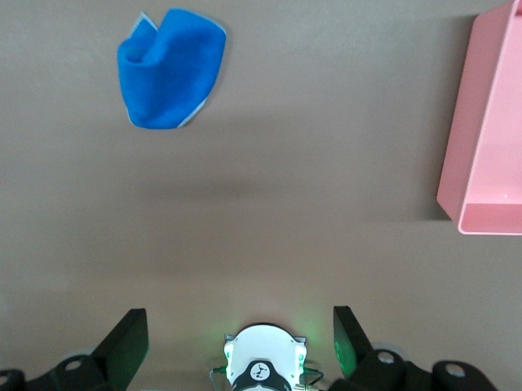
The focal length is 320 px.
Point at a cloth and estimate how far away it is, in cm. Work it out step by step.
Location: (171, 68)
Endpoints: (116, 55), (214, 83)
Size in pixels = sqrt((214 - 116)**2 + (83 - 55)**2) = 102 px
Physical size ~ 14.7 cm
Depth = focal length * physical size / size in pixels = 320 * 14.7 / 102 = 46.1 cm
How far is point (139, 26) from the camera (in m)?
0.491
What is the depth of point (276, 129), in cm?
54.2
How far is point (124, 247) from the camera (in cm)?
65.5
